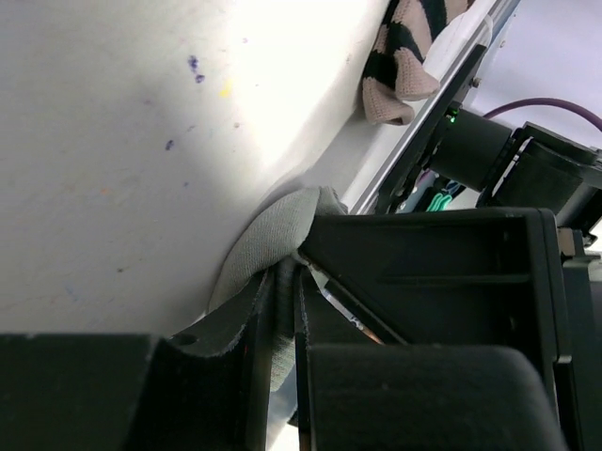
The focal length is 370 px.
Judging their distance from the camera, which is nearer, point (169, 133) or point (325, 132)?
point (169, 133)

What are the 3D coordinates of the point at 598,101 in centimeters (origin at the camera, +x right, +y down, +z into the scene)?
(43.6, -18.4, 53.1)

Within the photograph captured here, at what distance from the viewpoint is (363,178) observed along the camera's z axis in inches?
9.58

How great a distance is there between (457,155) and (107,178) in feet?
1.047

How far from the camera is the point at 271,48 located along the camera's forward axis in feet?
0.294

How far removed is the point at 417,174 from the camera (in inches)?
12.83

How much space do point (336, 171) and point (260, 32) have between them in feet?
0.348

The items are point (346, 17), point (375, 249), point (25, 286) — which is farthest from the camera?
point (375, 249)

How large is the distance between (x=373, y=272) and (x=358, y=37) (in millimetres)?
84

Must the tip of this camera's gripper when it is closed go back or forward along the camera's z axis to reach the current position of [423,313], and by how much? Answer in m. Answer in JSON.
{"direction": "back", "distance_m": 0.020}

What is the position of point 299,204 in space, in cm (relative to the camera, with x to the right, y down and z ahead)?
(0.0, -0.9, 13.8)

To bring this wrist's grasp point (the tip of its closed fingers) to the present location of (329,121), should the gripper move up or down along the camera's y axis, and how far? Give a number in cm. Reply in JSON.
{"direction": "up", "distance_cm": 5.9}

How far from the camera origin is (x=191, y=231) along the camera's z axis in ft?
0.331

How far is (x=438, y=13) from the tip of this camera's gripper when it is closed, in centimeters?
13.5

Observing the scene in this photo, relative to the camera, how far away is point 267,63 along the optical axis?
0.301 feet

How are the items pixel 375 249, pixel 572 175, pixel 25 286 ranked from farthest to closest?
pixel 572 175, pixel 375 249, pixel 25 286

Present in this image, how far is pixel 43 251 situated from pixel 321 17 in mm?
89

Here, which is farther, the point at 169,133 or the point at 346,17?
the point at 346,17

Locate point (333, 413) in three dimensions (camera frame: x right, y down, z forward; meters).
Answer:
(0.003, 0.016, 0.031)

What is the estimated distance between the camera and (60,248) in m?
0.067

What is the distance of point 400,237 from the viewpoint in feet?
0.443

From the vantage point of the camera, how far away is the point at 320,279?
0.477 ft

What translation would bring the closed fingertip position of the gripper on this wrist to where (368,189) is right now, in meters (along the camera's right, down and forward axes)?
(0.057, -0.046, 0.124)

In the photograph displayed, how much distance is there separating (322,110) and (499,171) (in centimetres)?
24.8

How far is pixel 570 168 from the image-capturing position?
274 mm

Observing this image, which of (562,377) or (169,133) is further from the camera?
(562,377)

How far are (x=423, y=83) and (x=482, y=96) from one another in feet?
1.944
